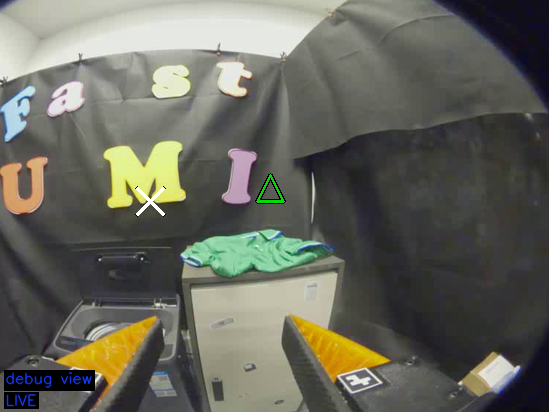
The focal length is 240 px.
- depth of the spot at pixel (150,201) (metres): 0.98
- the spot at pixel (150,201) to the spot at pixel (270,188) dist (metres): 0.59
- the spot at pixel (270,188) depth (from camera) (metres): 1.22
